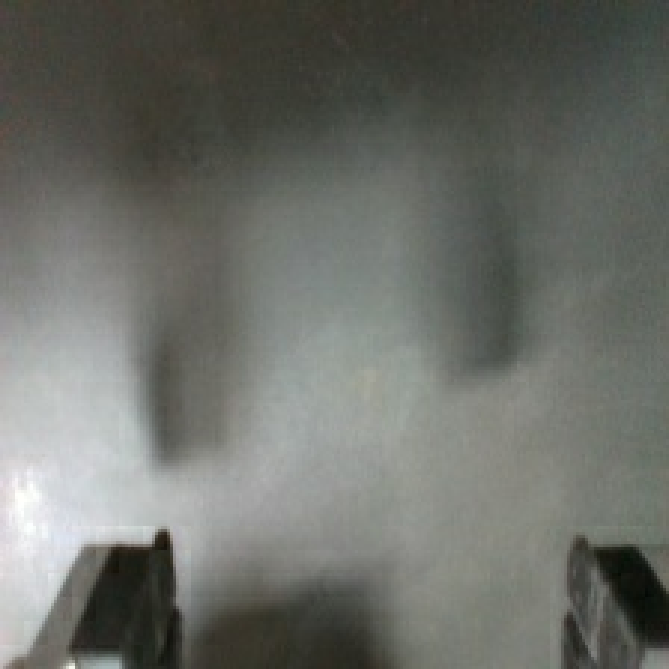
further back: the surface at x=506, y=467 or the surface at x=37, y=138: The surface at x=506, y=467
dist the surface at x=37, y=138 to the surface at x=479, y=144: 2.9 inches
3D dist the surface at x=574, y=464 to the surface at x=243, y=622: 3.1 inches
